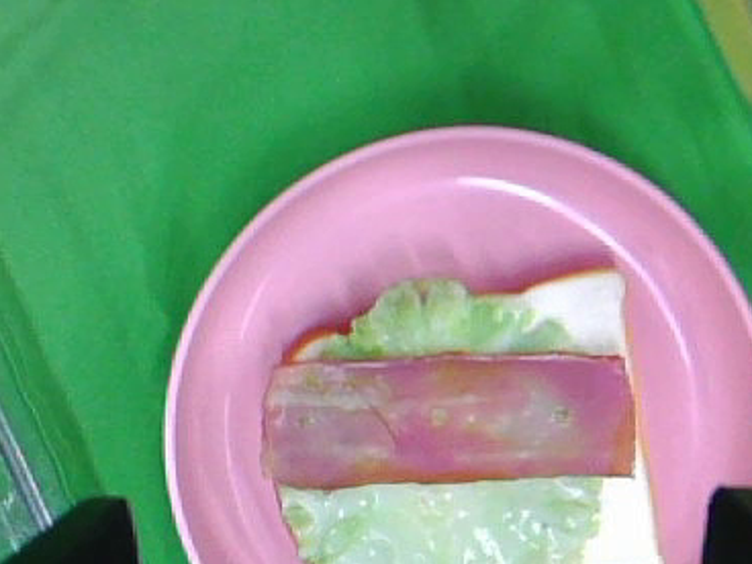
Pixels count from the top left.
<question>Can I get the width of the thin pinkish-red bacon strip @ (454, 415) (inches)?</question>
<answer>1.7 inches</answer>
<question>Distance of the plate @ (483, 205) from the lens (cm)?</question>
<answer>36.4 centimeters</answer>
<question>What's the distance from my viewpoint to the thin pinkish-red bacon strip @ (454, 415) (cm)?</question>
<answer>34.5 centimeters</answer>
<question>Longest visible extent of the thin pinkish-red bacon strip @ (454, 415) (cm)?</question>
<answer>12.6 centimeters</answer>
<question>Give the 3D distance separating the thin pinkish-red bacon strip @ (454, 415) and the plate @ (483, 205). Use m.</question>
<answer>0.077 meters</answer>
